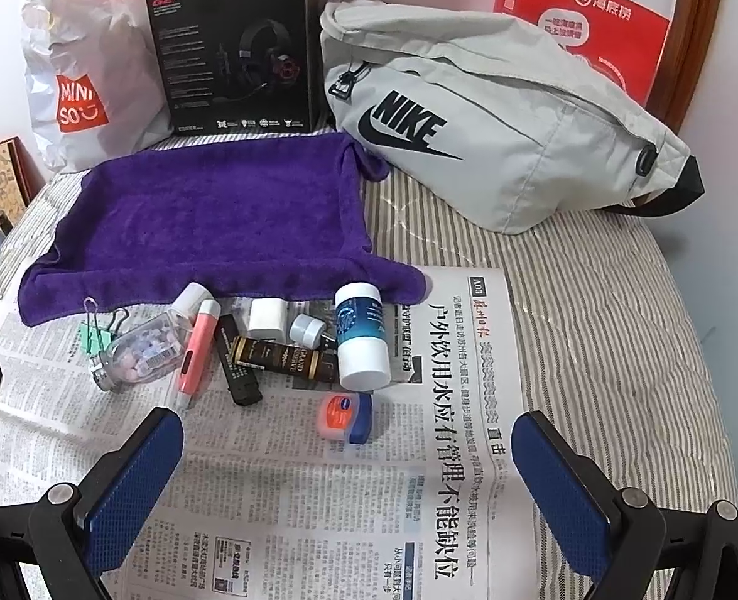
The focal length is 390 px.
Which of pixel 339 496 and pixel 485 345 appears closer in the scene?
pixel 339 496

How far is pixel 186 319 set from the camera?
27.9cm

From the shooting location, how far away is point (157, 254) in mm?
344

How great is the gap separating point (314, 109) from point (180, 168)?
198mm

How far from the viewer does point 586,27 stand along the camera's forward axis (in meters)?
0.328

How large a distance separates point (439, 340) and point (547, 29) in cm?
38.8

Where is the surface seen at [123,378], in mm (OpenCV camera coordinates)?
(-192, 62, 255)

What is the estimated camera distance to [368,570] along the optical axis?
19.7 centimetres

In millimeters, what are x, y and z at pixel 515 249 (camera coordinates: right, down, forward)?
(152, -52, 378)

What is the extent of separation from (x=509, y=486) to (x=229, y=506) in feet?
0.604

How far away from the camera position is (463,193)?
0.375 m

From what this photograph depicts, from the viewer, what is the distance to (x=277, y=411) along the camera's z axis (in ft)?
0.866

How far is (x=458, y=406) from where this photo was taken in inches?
10.72

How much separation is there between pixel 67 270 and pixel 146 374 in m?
0.174

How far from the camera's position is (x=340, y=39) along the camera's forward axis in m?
0.355

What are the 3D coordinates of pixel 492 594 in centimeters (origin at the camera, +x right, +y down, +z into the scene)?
(8.3, 18.9, 18.7)

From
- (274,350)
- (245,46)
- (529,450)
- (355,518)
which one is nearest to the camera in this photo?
(529,450)

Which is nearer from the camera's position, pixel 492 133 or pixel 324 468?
pixel 324 468

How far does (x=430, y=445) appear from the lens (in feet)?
0.817

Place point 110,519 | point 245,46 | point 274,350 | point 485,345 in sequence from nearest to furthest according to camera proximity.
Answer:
point 110,519
point 274,350
point 485,345
point 245,46

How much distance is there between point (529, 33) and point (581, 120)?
0.113m

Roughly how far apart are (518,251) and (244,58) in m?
0.403

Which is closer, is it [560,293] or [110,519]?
[110,519]
